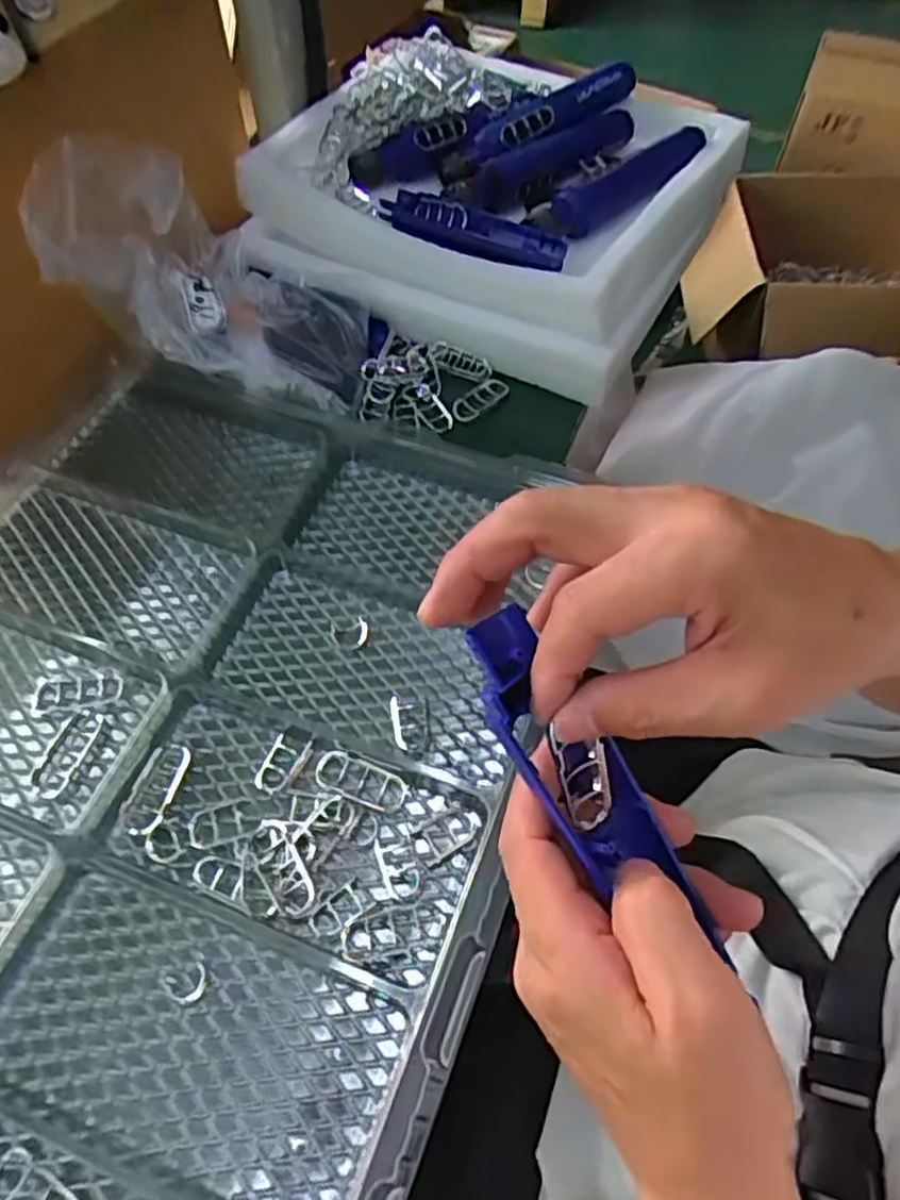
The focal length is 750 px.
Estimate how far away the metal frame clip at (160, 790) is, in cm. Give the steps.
Opposite edges: (184, 745), (130, 836)
Real size ~ 5.9 cm
Size in the image = sqrt((184 - 130)**2 + (836 - 745)**2) = 106 px
Distance = focal length * real size / size in the image = 750 * 5.9 / 106 = 41.7 cm
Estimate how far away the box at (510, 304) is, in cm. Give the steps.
Opposite edges: (237, 168), (740, 168)
Real size ~ 43.9 cm
Size in the image = 740 - 237 = 503 px
Distance = focal length * real size / size in the image = 750 * 43.9 / 503 = 65.5 cm
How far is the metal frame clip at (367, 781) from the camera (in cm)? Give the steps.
Opposite edges: (316, 764), (406, 800)
Real size ~ 5.4 cm
Size in the image = sqrt((406 - 316)**2 + (800 - 764)**2) = 97 px
Distance = focal length * real size / size in the image = 750 * 5.4 / 97 = 41.8 cm
